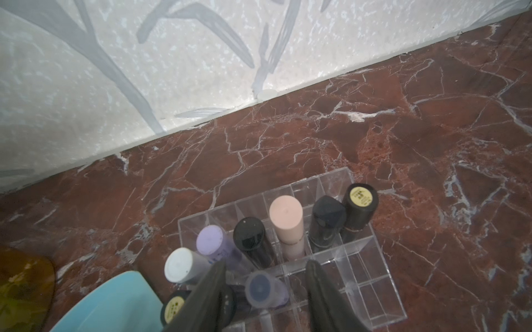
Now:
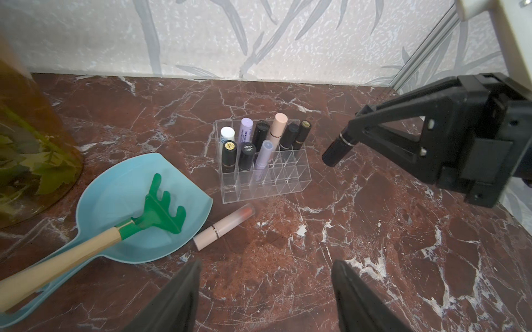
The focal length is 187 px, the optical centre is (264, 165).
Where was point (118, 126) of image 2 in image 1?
[101, 227]
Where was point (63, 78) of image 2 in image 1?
[67, 175]
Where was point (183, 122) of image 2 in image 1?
[175, 199]
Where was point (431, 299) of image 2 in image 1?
out of view
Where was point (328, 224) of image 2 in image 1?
out of view
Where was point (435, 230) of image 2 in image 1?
out of view
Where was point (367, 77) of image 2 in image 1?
[475, 11]
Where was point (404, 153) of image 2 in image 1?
moved
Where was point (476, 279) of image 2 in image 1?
out of view
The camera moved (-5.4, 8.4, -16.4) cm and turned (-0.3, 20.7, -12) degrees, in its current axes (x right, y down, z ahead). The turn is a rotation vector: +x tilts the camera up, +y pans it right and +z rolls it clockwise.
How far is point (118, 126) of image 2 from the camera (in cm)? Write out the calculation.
Match in image 1: (101, 227)
Lens distortion: small
Without the rotation = (101, 227) rotated by (0.3, -20.7, 12) degrees = (-103, 197)
Parallax in x = -103 - 118 = -221 px
Pixels from centre = -103 - 264 = -367 px
Depth = (focal length · move right - pixels from centre · move ahead) / parallax = (187 · (-5.4) - (-367) · (-16.4)) / (-221) = (-1009.8 - 6018.8) / (-221) = -7028.6 / (-221) = 31.8 cm
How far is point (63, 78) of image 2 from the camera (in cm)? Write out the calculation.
Match in image 1: (67, 175)
Lens distortion: small
Without the rotation = (67, 175) rotated by (0.3, -20.7, 12) degrees = (-175, 98)
Parallax in x = -175 - 63 = -238 px
Pixels from centre = -175 - 264 = -439 px
Depth = (focal length · move right - pixels from centre · move ahead) / parallax = (187 · (-5.4) - (-439) · (-16.4)) / (-238) = (-1009.8 - 7199.6) / (-238) = -8209.4 / (-238) = 34.5 cm
